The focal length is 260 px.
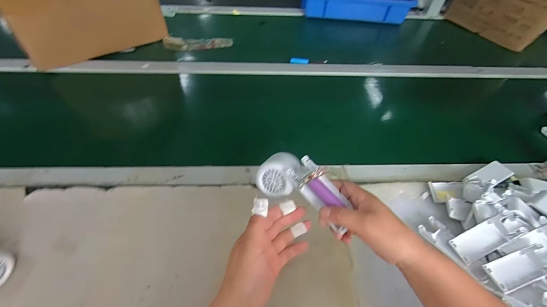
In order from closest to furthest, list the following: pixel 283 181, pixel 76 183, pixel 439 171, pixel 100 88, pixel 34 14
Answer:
pixel 283 181 < pixel 76 183 < pixel 439 171 < pixel 34 14 < pixel 100 88

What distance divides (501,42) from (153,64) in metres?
1.066

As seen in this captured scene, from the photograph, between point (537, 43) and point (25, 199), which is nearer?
point (25, 199)

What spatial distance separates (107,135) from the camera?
87.3 cm

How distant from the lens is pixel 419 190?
1.567 ft

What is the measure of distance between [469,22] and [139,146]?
1.212 metres

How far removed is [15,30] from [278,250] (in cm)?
74.2

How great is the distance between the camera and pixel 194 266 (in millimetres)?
399

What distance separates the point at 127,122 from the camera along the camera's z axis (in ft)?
2.943

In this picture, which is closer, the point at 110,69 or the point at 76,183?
the point at 76,183

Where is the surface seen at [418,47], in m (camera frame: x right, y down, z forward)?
(0.563, -0.410, 1.012)

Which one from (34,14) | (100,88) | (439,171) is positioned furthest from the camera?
(100,88)

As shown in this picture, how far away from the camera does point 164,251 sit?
1.345 ft

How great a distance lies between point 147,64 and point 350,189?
25.28 inches

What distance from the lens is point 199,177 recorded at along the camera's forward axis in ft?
1.599

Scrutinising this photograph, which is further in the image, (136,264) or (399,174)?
(399,174)

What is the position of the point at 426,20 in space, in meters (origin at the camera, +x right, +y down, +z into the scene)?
(0.550, -0.477, 0.934)

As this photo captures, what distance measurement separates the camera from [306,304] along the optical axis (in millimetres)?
371

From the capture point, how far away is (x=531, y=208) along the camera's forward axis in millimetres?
429

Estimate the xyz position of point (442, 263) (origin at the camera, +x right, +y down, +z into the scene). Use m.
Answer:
(0.178, 0.117, 0.275)

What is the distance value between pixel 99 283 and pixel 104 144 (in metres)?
0.624

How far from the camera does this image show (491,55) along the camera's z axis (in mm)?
865

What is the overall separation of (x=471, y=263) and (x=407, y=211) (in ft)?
0.364
